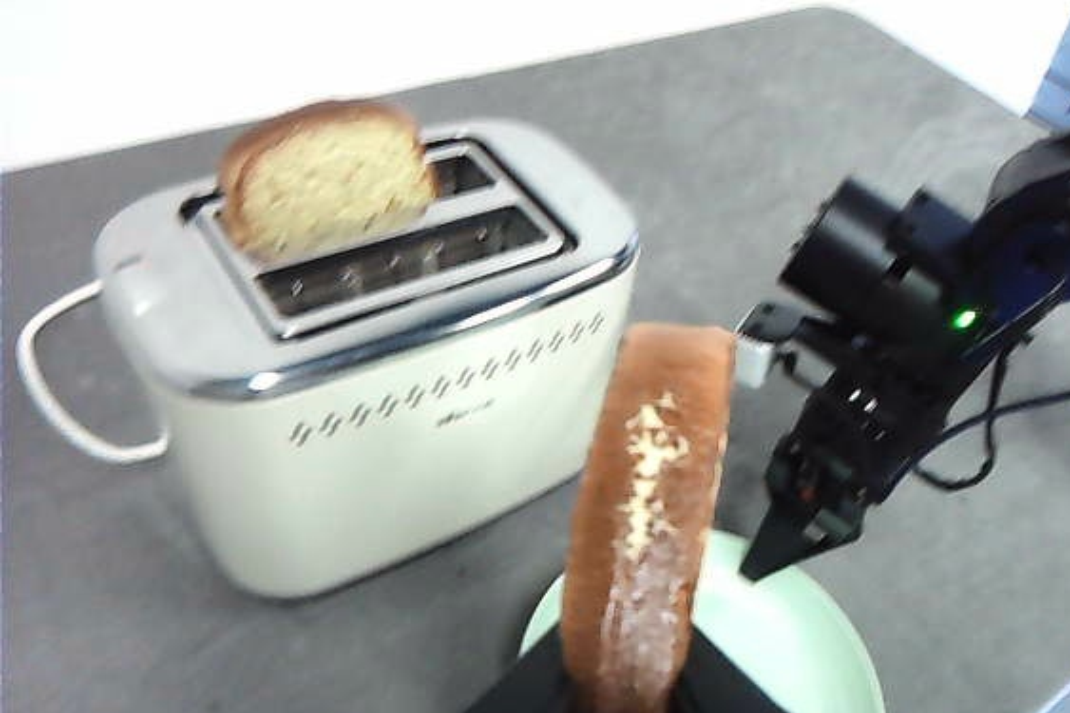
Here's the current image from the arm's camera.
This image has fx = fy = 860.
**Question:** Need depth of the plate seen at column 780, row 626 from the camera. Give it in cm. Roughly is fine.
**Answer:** 51 centimeters

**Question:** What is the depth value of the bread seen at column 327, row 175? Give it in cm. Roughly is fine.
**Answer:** 42 centimeters

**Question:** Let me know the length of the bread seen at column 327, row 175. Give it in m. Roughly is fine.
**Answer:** 0.10 meters

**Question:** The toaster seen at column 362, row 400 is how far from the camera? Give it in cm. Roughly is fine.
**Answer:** 39 centimeters

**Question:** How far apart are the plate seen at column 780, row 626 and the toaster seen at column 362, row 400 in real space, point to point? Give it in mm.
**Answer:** 274 millimeters

